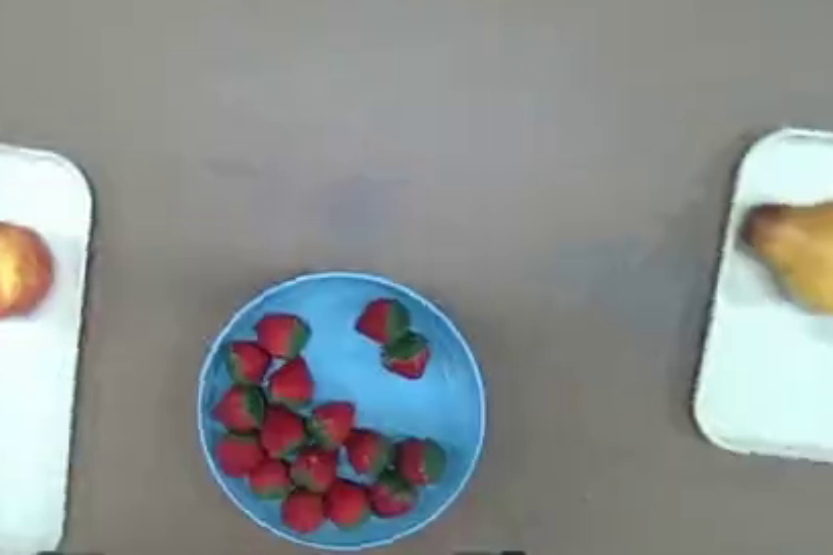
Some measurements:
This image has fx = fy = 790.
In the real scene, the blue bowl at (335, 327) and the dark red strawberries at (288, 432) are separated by 8.0 cm, point to point.
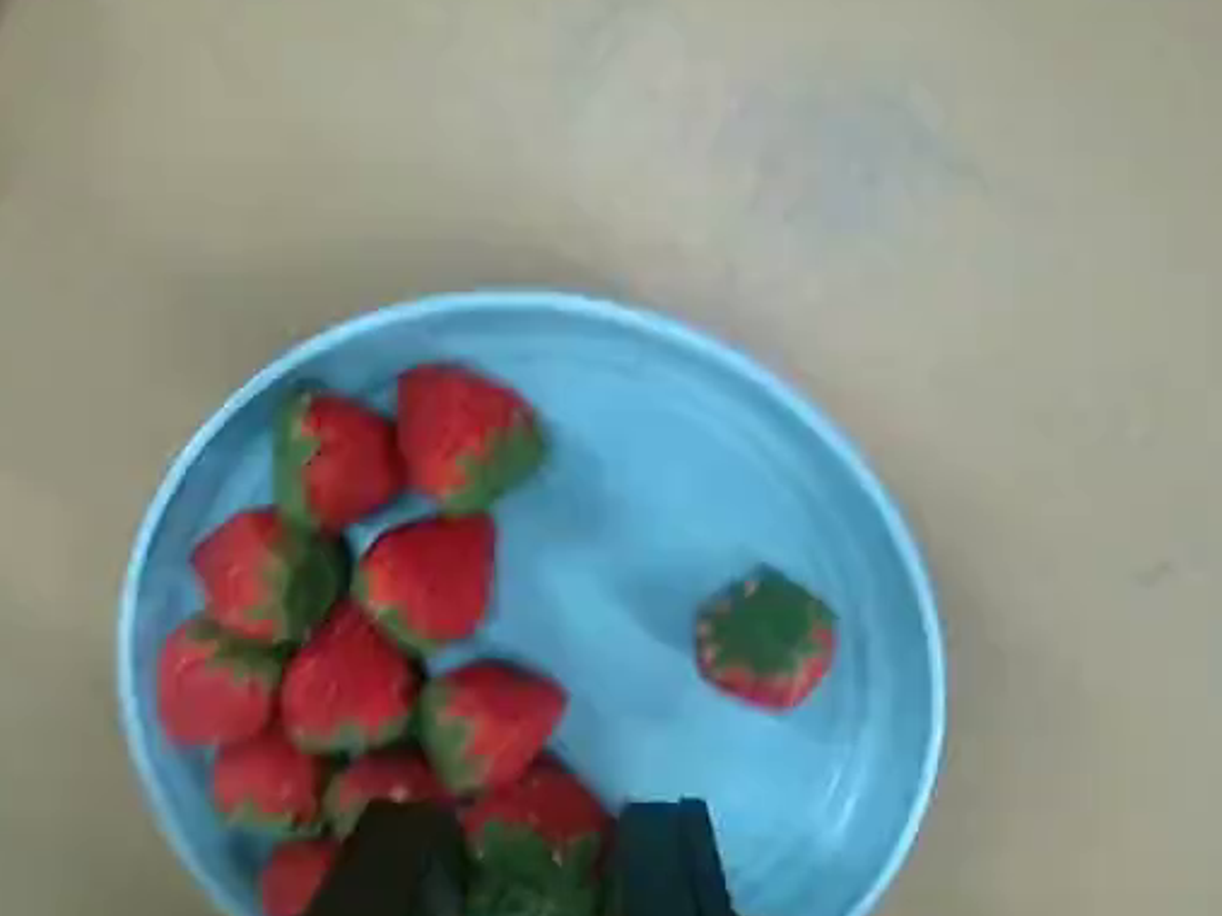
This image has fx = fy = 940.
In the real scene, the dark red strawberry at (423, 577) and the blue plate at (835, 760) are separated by 11.5 cm, point to point.
